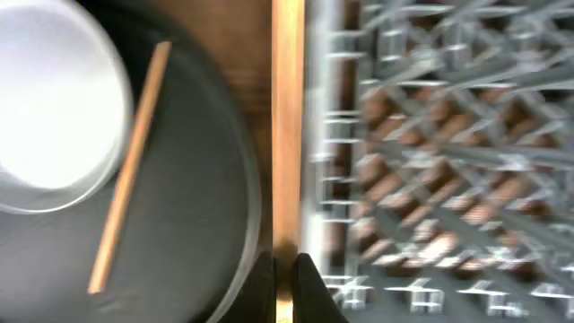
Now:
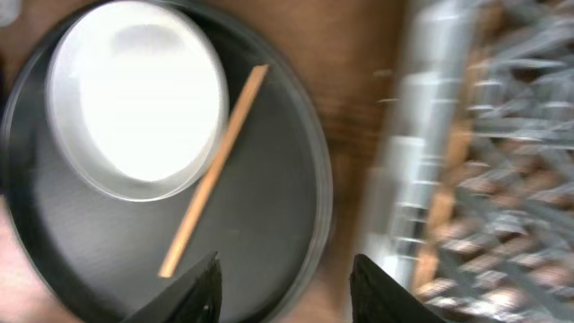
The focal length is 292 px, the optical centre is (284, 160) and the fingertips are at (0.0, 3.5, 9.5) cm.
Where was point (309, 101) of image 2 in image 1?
[218, 74]
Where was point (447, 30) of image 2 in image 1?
out of view
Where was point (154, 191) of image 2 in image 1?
[66, 196]
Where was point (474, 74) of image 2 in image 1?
[376, 25]
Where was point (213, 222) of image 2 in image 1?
[140, 221]
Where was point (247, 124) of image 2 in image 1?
[159, 108]
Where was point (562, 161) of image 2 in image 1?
[469, 101]
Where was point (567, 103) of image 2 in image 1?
[463, 45]
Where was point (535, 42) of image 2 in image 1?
out of view
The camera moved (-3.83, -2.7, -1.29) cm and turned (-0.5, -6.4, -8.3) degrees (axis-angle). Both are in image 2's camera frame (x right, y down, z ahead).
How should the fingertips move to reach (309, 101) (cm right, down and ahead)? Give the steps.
Same point in image 1: (218, 74)
Lens distortion: small
Without the rotation = (218, 74) rotated by (0.5, 6.4, 8.3) degrees = (264, 66)
Parallax in x = 264 - 309 = -45 px
Pixels from centre = 264 - 284 = -20 px
Depth = (focal length * move right - pixels from centre * move ahead) / parallax = (292 * (-3.83) - (-20) * (-1.29)) / (-45) = (-1118.36 - 25.8) / (-45) = -1144.16 / (-45) = 25.4 cm
Right of the camera = (x - centre x) * depth / focal length = (309 - 284) * 25.4 / 292 = 2.2 cm
Down from the camera = (y - centre y) * depth / focal length = (101 - 160) * 25.4 / 292 = -5.1 cm
From the fingertips = (right, down, depth) - fingertips = (2.2, -5.1, 25.4) - (0.0, 3.5, 9.5) = (2.2, -8.6, 15.9) cm
Would the fingertips close on that exact spot? no
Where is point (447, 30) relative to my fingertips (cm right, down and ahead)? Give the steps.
Same point in image 1: out of view, so can't triangulate
Estimated depth ≈ 18.5 cm
Right of the camera ≈ 10.5 cm
Down from the camera ≈ -8.3 cm
From the fingertips = (right, down, depth) - fingertips = (10.5, -8.3, 18.5) - (0.0, 3.5, 9.5) = (10.5, -11.8, 9.0) cm
Would the fingertips close on that exact spot? no
